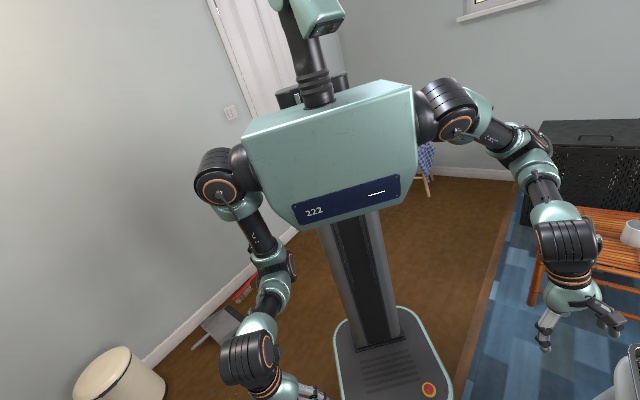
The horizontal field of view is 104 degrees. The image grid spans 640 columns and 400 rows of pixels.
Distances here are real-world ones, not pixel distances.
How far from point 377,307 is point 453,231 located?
3.981ft

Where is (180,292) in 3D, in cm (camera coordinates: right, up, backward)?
(-92.2, -61.1, -167.7)

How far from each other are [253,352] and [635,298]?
185.1cm

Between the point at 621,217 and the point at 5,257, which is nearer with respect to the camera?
the point at 5,257

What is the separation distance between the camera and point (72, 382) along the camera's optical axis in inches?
52.00

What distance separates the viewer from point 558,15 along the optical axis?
62.01 inches

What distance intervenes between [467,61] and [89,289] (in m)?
2.88

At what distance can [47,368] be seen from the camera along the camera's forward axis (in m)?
1.24

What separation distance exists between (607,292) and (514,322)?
496 millimetres

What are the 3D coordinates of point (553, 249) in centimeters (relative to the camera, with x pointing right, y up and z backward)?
(40.2, -8.5, -43.7)

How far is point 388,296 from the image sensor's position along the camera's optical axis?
0.97 meters

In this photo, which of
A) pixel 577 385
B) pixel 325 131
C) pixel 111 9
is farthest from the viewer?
pixel 111 9

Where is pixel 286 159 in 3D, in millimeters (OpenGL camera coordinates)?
(-62, 75, -471)

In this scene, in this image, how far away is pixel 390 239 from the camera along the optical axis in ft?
6.61

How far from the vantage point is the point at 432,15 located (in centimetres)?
195.3

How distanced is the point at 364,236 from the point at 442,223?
1457mm

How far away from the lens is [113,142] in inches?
51.42

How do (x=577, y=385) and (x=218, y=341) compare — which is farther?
(x=218, y=341)

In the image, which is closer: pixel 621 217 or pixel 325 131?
pixel 325 131

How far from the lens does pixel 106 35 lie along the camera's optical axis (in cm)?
122.8

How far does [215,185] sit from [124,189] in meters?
1.23

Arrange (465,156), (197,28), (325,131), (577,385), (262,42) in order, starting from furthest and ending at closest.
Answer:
(465,156) > (262,42) > (197,28) > (577,385) > (325,131)

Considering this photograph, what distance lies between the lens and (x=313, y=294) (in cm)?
175.7
